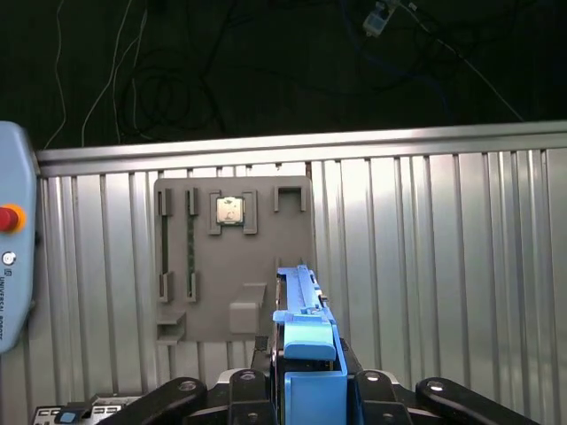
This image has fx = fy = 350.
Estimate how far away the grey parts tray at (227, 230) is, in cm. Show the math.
Physical span ≈ 20.5 cm
Edge pixels: (156, 261), (314, 257)
Span in pixels = √((314 − 156)² + (261 − 257)²) = 158 px
Depth = focal length × physical span ÷ span in pixels = 350 × 20.5 ÷ 158 = 45.4 cm
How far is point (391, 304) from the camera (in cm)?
47.2
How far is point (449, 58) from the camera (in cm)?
130.8
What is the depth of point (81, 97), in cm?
133.5
